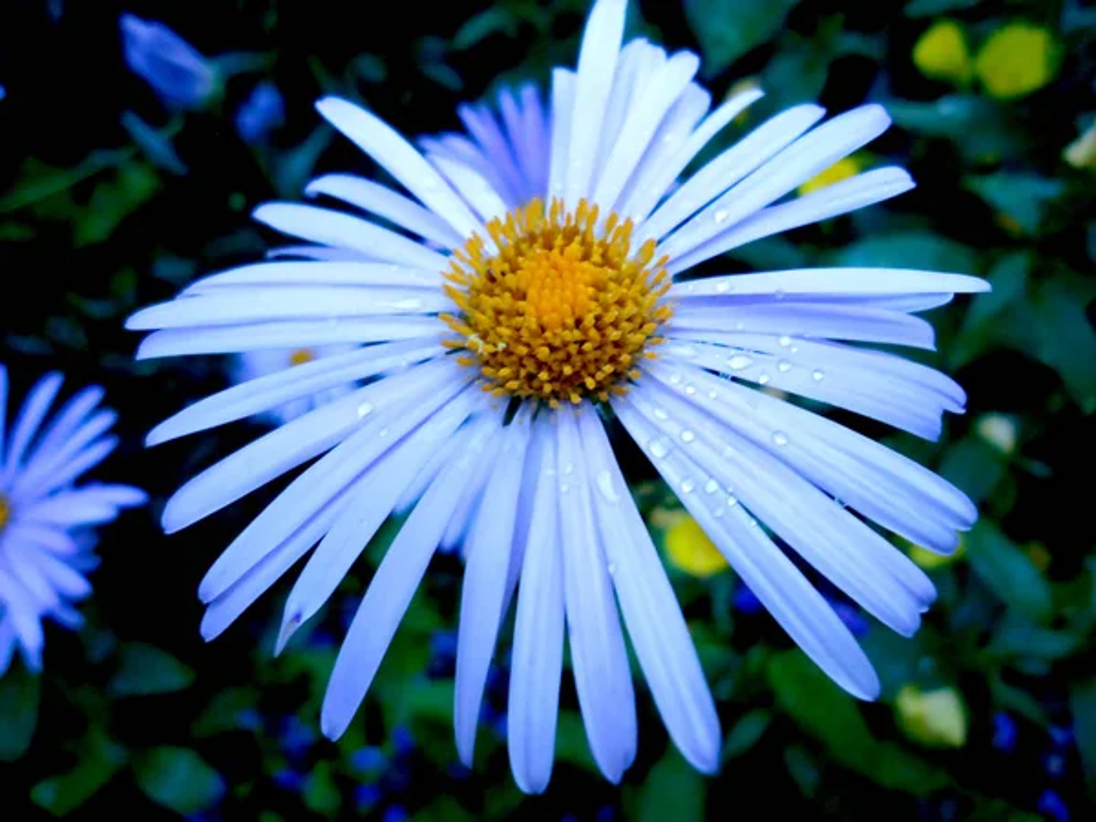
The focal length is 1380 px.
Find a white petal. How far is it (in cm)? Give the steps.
Pixel: (592, 614)
Endpoints: (563, 413), (614, 782)
Span in the image = sqrt((614 - 563)^2 + (782 - 413)^2) = 373 px
True span ≈ 2.0 cm
Distance from the camera = focal length * true span / span in the image = 1380 * 2.0 / 373 = 7.4 cm
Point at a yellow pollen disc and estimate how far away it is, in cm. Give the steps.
Pixel: (558, 304)
Endpoints: (442, 315), (662, 298)
Span in the image = sqrt((662 - 442)^2 + (315 - 298)^2) = 221 px
True span ≈ 1.4 cm
Distance from the camera = focal length * true span / span in the image = 1380 * 1.4 / 221 = 8.7 cm
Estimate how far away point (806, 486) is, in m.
0.08
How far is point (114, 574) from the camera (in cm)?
13.0
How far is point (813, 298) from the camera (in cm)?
8.2
